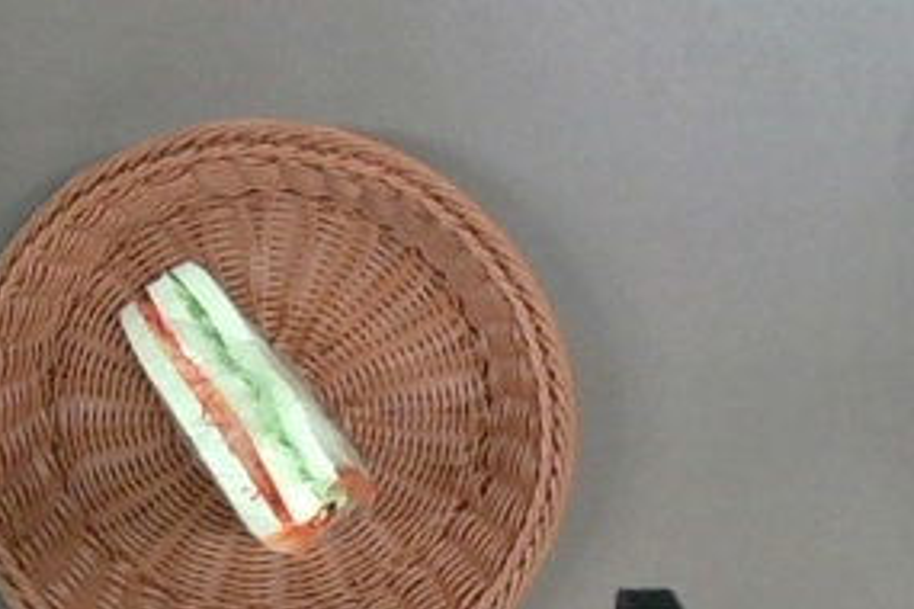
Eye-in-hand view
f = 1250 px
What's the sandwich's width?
My estimate is 5.5 cm.
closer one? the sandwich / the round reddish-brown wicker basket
The sandwich is in front.
